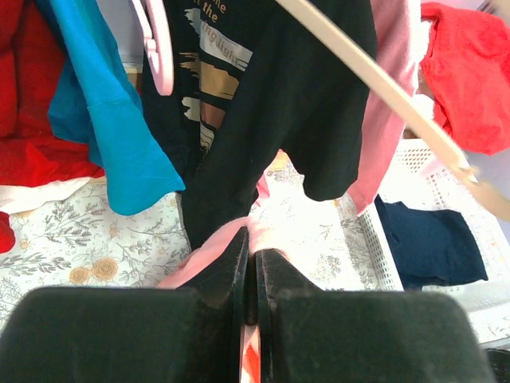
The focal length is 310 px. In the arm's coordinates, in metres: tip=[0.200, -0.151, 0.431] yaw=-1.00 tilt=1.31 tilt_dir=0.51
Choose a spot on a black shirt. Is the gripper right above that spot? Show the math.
Black shirt: at (295, 96)
Spot straight below the gripper: (198, 308)
Error right in the image ≈ 0.060 m
Error up in the image ≈ 0.165 m
Image right, in the arm's axes = (cos(yaw), sin(yaw)) = (cos(-1.00), sin(-1.00)) = (0.540, -0.841)
Image up, in the arm's axes = (-sin(yaw), cos(yaw)) = (0.841, 0.540)
Move = error right * image right + error up * image up = 0.060 * (0.540, -0.841) + 0.165 * (0.841, 0.540) = (0.171, 0.039) m
Goal = tip + move = (0.200, -0.151) + (0.171, 0.039) = (0.371, -0.112) m
Distance to move = sqrt(0.171^2 + 0.039^2) = 0.175 m
Lined up (within 0.02 m)? 0.175 >= 0.02, so no
